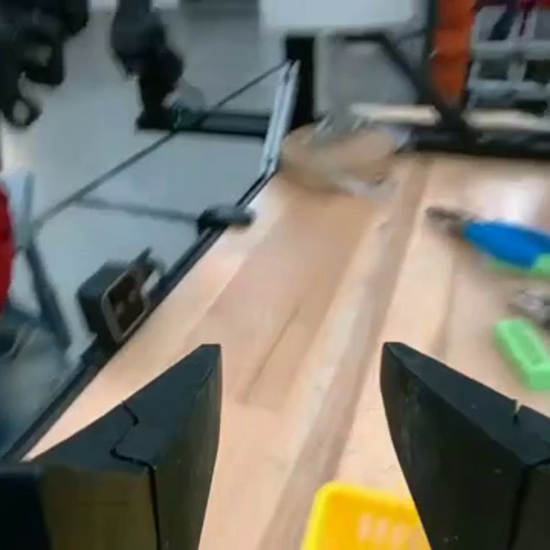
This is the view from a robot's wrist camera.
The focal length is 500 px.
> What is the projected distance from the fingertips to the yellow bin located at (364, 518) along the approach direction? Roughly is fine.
7 cm from the fingertips.
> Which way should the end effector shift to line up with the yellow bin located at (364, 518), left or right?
Right, as far as I can tell.
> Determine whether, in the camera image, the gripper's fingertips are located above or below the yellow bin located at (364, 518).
In the camera image, the gripper's fingertips are above the yellow bin located at (364, 518).
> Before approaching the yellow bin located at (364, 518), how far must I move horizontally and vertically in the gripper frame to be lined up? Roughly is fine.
It's 4 cm to the right and 12 cm down.
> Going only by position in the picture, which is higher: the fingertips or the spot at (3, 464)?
In the picture, the fingertips appear higher than the spot at (3, 464).
